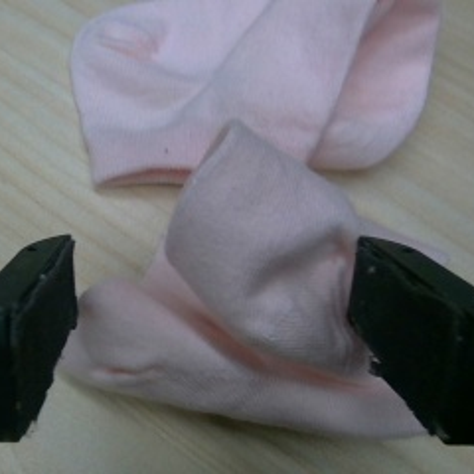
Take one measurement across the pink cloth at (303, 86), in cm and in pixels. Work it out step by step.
True span ~ 12.9 cm
Edges: (76, 94), (427, 83)
Span in pixels = sqrt((427 - 76)**2 + (94 - 83)**2) = 351 px
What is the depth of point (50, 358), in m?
0.080
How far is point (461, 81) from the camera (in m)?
0.162
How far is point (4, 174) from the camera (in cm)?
15.0
